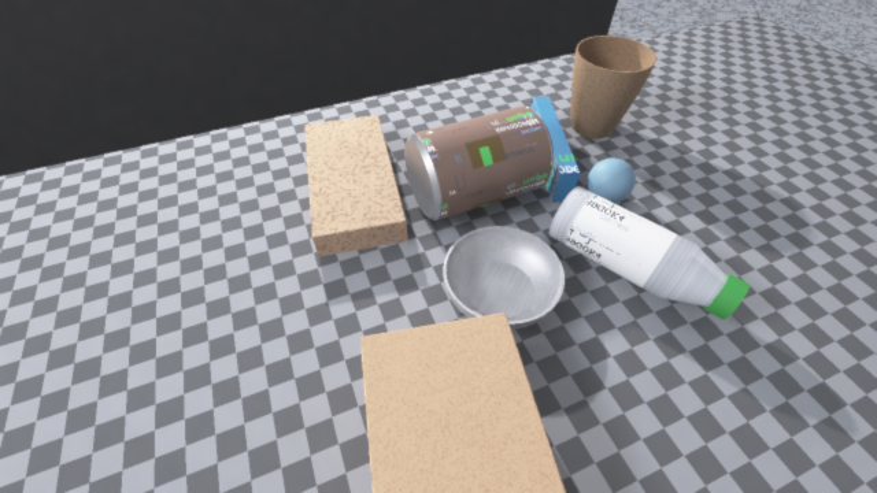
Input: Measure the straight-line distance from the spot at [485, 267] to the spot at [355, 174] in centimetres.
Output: 14.2 cm
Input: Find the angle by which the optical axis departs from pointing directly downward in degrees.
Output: 40 degrees
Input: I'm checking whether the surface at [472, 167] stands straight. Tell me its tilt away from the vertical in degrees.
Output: 39 degrees
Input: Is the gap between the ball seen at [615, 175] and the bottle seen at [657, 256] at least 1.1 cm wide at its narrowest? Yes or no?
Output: Yes
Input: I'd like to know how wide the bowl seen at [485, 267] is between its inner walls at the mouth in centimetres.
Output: 8.4 cm
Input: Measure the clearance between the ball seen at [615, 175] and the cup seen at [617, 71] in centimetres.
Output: 6.4 cm
